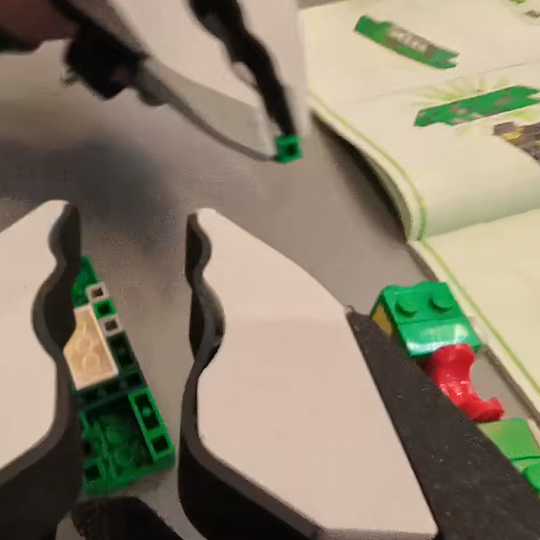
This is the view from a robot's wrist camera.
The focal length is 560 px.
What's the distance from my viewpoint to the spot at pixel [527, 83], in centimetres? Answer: 32.9 centimetres
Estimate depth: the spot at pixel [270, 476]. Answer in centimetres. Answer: 7.1 centimetres
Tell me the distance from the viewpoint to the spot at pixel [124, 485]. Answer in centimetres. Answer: 18.4 centimetres
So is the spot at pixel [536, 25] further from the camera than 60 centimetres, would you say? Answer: no
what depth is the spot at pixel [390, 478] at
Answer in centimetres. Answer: 7.4 centimetres
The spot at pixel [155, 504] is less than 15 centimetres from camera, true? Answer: no
